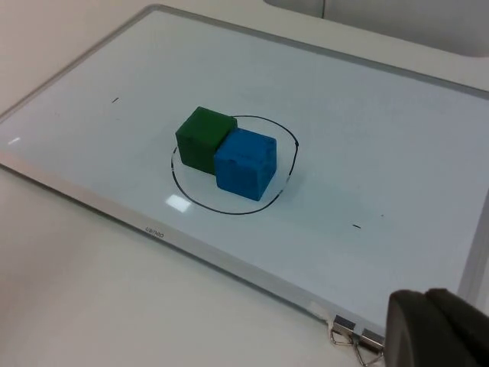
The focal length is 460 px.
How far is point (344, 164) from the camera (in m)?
0.524
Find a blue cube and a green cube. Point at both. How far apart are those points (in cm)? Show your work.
Blue cube: pixel (245, 160), depth ≈ 46.2 cm
Green cube: pixel (206, 129), depth ≈ 49.6 cm
Offset across the image ≈ 5.4 cm
Depth offset = 49.6 - 46.2 = 3.4 cm
Total distance = sqrt(offset across the image^2 + depth offset^2) = sqrt(5.4^2 + 3.4^2) = 6.4 cm
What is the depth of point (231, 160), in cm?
46.3
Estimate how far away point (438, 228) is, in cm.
46.3
